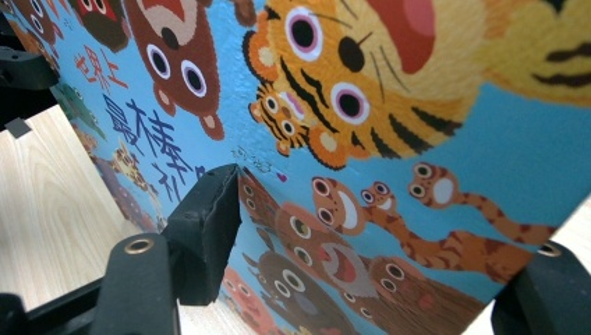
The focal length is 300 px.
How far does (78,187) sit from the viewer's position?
32.5cm

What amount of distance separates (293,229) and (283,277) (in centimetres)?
4.0

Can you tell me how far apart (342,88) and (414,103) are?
0.013 metres

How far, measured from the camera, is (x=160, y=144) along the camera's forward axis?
0.438 feet

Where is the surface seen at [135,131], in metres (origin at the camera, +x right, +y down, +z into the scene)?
(-0.079, -0.018, 0.150)

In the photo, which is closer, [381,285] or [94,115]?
[381,285]

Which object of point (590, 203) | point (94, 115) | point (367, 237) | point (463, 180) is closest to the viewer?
point (463, 180)

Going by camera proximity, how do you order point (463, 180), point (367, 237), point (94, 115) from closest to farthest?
point (463, 180) → point (367, 237) → point (94, 115)

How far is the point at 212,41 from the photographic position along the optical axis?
0.070 m

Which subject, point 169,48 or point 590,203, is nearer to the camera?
point 169,48

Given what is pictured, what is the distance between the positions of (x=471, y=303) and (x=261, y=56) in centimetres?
6.8

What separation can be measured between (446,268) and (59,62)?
21.3 centimetres

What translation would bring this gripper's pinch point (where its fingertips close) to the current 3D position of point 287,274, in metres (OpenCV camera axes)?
(-0.012, 0.035, 0.005)

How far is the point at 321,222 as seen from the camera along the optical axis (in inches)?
3.21

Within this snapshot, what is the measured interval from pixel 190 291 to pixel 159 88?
0.209ft

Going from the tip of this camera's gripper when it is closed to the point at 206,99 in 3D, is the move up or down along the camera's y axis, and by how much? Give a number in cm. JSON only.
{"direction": "up", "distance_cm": 2.5}

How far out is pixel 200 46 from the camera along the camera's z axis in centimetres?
7.4

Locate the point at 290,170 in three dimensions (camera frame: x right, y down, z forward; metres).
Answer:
(-0.001, 0.001, 0.078)

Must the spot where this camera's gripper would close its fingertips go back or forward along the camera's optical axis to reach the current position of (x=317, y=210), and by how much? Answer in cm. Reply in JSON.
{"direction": "back", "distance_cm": 3.3}

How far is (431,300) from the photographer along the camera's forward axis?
70 millimetres

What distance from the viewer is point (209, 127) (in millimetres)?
92

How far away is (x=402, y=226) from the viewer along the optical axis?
64 millimetres

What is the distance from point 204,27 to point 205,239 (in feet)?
0.162

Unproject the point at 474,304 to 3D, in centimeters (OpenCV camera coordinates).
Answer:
(3.8, 2.9, 6.3)

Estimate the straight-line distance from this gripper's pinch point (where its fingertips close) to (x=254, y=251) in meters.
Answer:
0.044

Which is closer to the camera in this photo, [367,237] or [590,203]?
[367,237]

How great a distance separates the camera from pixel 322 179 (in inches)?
2.83
